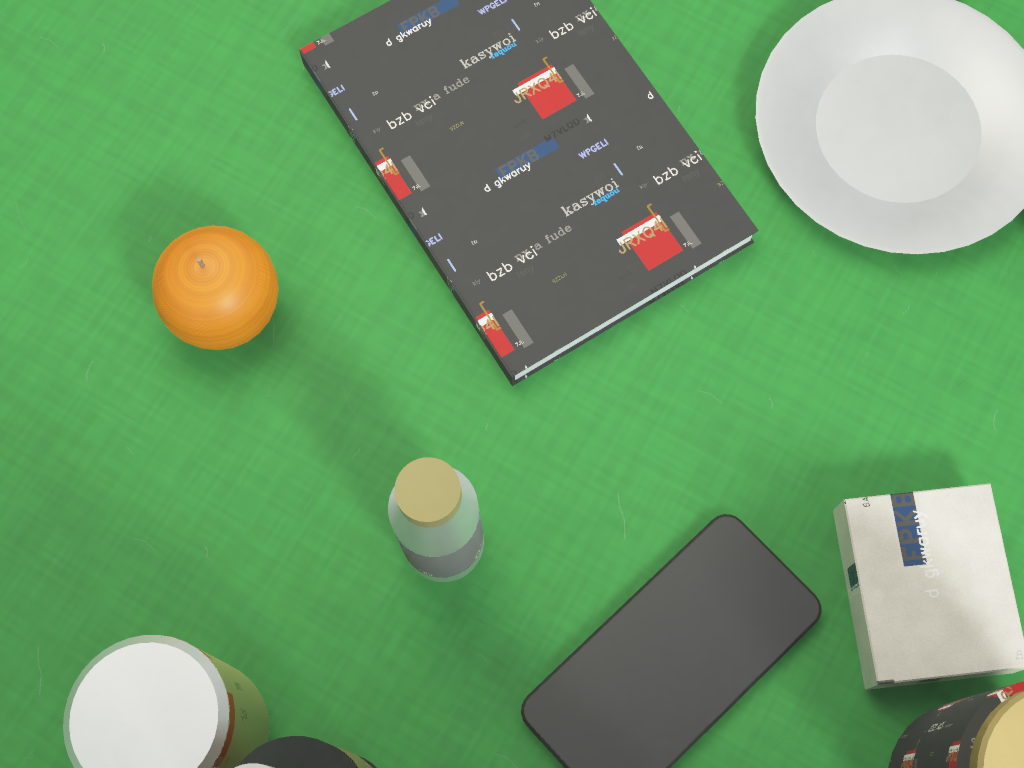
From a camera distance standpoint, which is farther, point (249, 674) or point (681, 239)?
point (681, 239)

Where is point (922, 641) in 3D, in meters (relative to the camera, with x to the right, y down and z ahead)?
(0.206, 0.130, 0.710)

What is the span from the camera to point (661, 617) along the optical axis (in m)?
0.736

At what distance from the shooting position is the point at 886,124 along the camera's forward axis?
82.4cm

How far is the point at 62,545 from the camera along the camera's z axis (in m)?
0.759

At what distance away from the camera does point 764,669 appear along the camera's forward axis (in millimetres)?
727

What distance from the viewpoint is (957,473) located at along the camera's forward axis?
76.5cm

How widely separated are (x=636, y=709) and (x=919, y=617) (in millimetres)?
151

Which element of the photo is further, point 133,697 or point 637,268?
point 637,268

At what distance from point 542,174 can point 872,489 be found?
9.97 inches

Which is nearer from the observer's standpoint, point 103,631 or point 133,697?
point 133,697

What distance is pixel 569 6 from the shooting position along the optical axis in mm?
835

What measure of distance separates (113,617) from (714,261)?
383mm

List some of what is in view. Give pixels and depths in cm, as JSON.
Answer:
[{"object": "phone", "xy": [674, 654], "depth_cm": 73.0}, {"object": "plate", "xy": [897, 122], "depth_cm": 82.4}]

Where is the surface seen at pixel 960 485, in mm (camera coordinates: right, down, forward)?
(243, 55, 763)

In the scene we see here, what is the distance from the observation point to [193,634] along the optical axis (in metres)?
0.744

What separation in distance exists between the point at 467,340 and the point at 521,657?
0.585 feet

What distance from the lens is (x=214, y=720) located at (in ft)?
2.045
